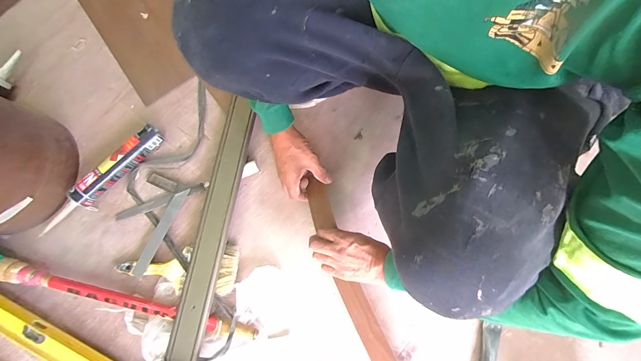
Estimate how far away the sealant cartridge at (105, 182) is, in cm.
63.8
